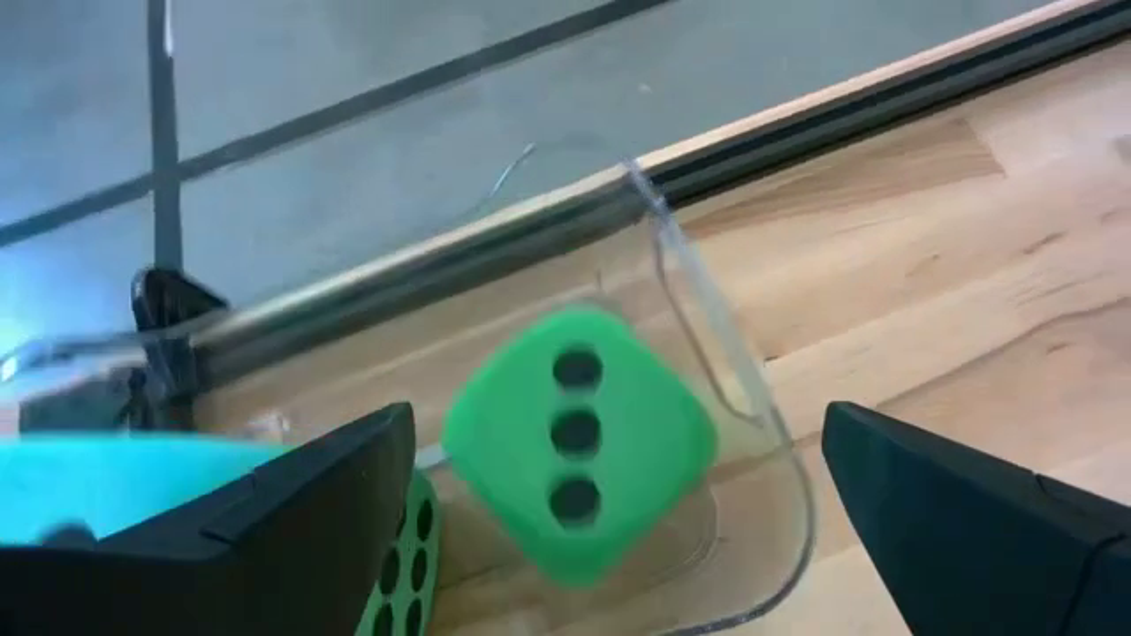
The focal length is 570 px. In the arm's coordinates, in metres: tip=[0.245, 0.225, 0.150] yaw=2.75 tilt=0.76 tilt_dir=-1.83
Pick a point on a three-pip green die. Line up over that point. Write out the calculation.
Three-pip green die: at (575, 440)
Going straight down, the gripper lands at: (634, 476)
Gap right in the image ≈ -0.019 m
Gap up in the image ≈ 0.011 m
Image right, in the arm's axes = (cos(yaw), sin(yaw)) = (cos(2.75), sin(2.75)) = (-0.924, 0.382)
Image up, in the arm's axes = (-sin(yaw), cos(yaw)) = (-0.382, -0.924)
Move = gap right · image right + gap up · image up = -0.019 · (-0.924, 0.382) + 0.011 · (-0.382, -0.924) = (0.013, -0.017) m
New position = tip + move = (0.245, 0.225) + (0.013, -0.017) = (0.258, 0.208) m
Distance to move = √(0.013² + (-0.017)²) = 0.021 m
Lined up to begin with (within 0.02 m)? 0.021 ≥ 0.02, so no
